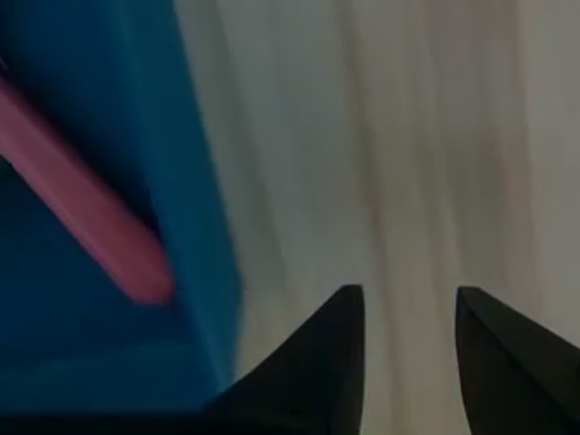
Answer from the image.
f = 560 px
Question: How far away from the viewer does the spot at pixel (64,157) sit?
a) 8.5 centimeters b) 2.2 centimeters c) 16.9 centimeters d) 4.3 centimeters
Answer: c

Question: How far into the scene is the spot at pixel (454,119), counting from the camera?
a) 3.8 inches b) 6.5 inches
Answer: b

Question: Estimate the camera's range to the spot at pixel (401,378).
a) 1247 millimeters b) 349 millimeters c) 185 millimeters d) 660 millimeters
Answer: c

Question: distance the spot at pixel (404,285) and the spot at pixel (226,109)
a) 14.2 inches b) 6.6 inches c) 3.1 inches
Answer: c

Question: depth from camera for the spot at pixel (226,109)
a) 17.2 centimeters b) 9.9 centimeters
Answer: a

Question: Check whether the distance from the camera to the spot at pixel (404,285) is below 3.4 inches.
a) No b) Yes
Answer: a

